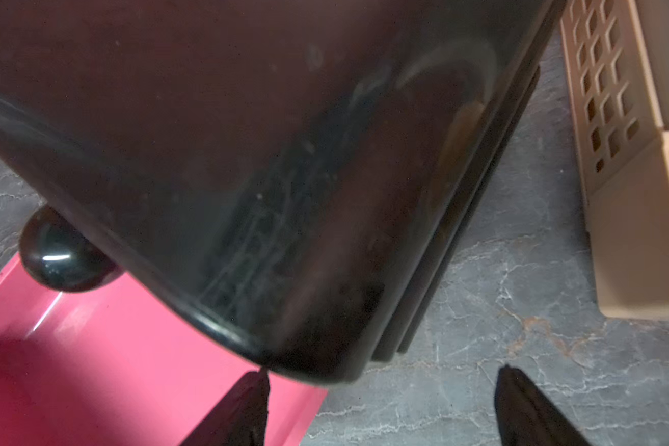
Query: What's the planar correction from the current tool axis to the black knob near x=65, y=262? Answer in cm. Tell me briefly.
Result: Move 9.6 cm left and 2.4 cm up.
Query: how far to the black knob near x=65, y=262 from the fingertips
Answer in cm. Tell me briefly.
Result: Around 10.2 cm to the black knob near x=65, y=262.
